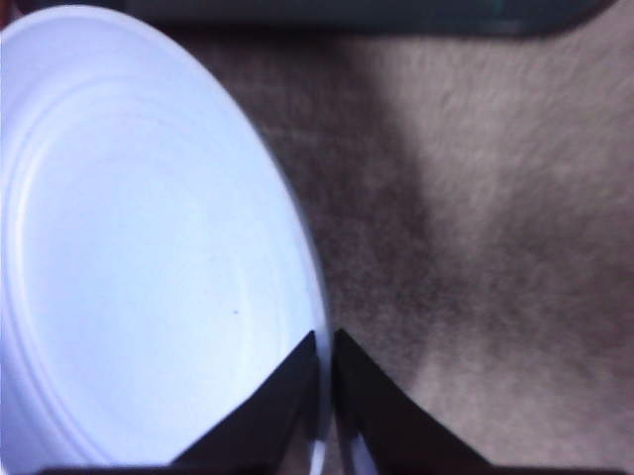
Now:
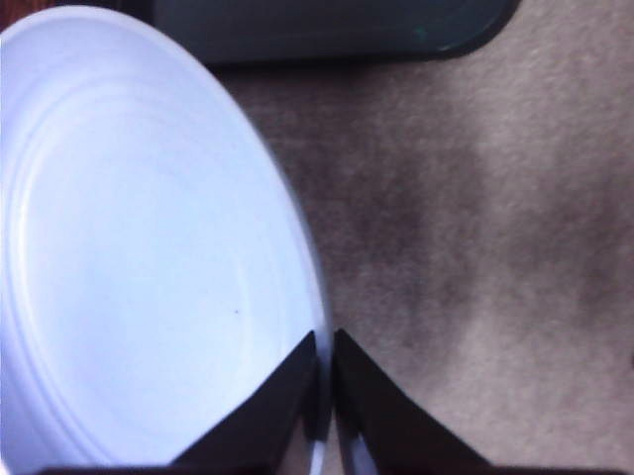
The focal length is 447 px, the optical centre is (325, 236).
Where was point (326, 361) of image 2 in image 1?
on the gripper
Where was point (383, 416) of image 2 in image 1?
on the gripper
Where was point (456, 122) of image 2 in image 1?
[531, 131]
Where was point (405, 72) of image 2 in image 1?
[464, 55]
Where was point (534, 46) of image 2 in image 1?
out of view
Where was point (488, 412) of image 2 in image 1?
out of view
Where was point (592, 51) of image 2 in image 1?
out of view
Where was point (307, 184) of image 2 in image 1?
[318, 193]
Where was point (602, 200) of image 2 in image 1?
out of view
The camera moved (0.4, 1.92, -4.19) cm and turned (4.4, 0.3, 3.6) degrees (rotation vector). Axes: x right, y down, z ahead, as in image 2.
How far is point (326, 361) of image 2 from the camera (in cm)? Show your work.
Same point in image 1: it moves with the camera, so can't triangulate
Depth: about 10.6 cm
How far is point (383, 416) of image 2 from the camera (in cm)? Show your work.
Same point in image 1: it moves with the camera, so can't triangulate
Depth: about 7.9 cm
